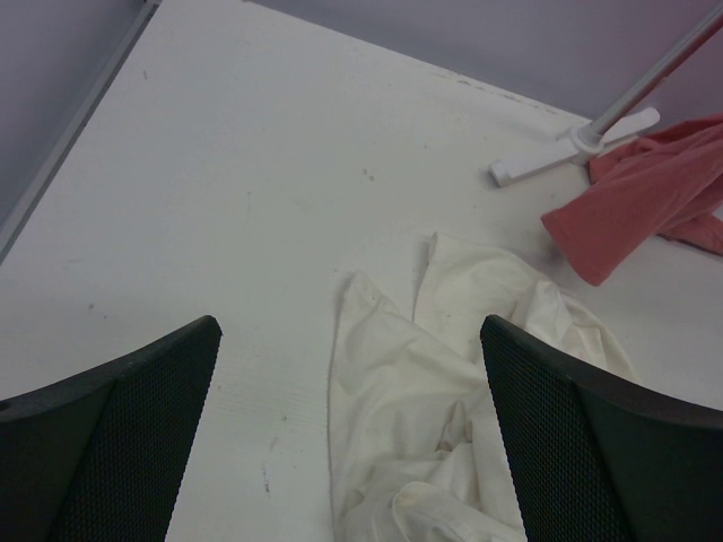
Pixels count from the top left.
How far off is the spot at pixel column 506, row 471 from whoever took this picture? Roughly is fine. 12 inches.
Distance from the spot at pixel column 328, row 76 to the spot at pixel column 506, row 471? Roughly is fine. 20 inches.
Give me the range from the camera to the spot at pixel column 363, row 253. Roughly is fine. 19 inches.
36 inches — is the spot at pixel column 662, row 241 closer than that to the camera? Yes.
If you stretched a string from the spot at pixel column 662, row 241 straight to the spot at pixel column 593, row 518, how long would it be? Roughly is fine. 26 inches.
